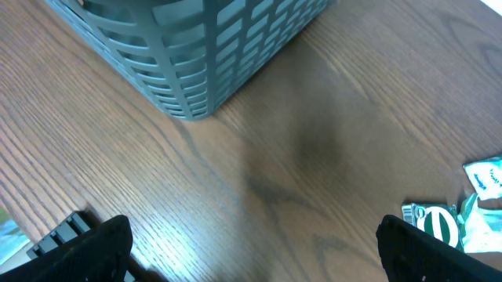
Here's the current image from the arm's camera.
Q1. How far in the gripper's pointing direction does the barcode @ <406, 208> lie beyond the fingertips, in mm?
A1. 194 mm or so.

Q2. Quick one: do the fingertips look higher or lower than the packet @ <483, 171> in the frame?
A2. The fingertips are lower in the frame.

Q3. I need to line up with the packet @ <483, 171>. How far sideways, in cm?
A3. 32.6 cm to the right or so.

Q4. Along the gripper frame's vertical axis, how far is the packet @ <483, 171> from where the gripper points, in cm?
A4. The up/down offset of the packet @ <483, 171> from the tool axis, in the gripper's own frame, is 12.2 cm down.

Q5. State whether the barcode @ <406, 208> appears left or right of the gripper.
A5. Right, I think.

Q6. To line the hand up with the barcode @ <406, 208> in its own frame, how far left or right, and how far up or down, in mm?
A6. Move 206 mm to the right and 158 mm down.

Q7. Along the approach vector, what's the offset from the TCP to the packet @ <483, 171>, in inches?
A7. About 9.1 in, forward only.

